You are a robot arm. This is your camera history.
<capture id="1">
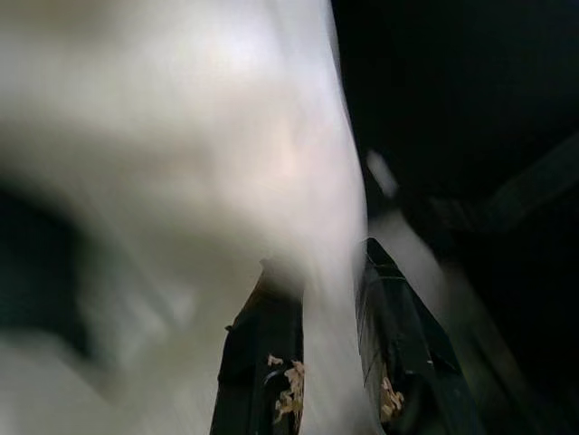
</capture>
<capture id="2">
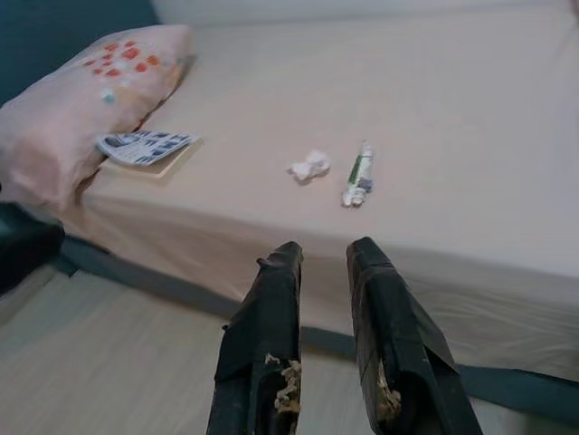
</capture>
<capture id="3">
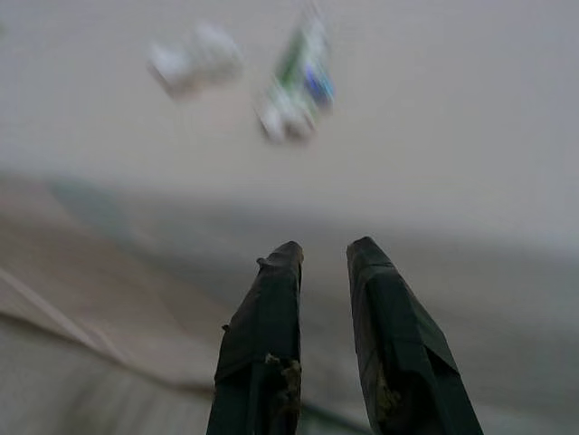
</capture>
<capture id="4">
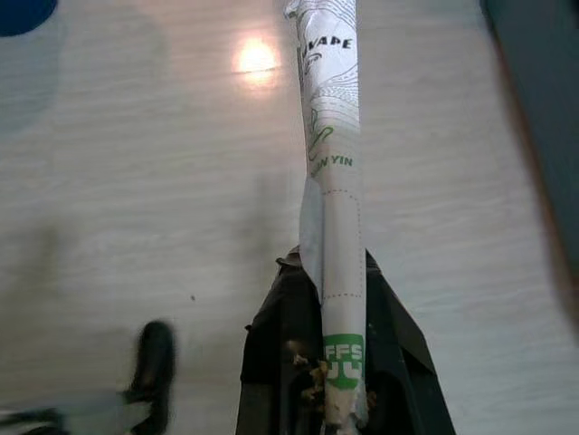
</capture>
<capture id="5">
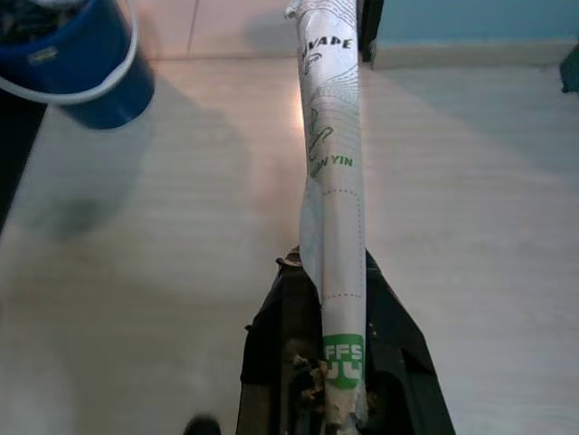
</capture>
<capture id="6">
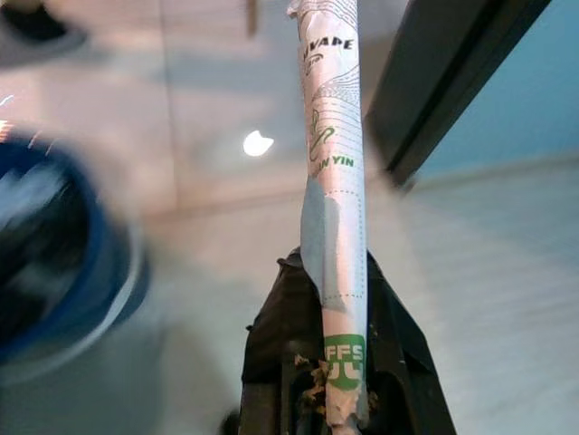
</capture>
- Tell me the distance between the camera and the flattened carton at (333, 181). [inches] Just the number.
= 2.8
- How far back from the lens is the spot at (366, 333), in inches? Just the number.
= 2.5
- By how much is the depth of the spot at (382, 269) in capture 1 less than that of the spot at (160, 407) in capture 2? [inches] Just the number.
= 30.4
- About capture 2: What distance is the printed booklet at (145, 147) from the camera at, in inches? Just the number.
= 31.2
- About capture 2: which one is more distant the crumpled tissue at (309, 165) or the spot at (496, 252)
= crumpled tissue at (309, 165)
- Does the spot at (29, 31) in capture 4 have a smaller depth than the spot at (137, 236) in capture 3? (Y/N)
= N.
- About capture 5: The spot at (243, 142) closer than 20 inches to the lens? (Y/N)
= N.
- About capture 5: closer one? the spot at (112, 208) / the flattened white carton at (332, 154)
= flattened white carton at (332, 154)
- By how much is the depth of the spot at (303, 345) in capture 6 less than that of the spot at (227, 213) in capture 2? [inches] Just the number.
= 22.0
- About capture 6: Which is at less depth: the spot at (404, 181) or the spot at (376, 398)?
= spot at (376, 398)
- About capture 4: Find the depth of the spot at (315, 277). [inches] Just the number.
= 2.7
